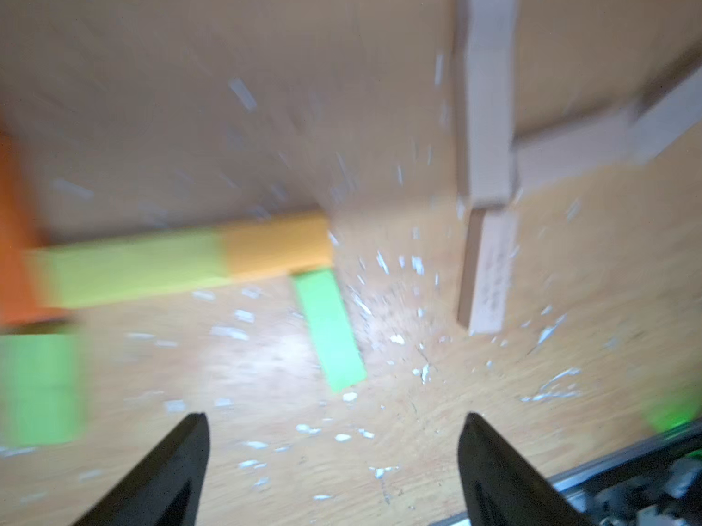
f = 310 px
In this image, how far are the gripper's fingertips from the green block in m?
0.100
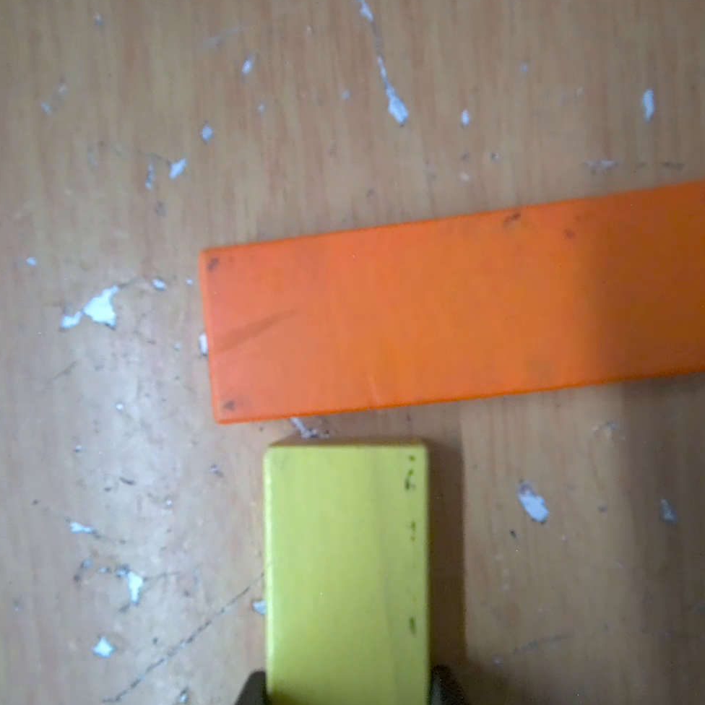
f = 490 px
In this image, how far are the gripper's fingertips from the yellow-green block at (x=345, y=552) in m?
0.031
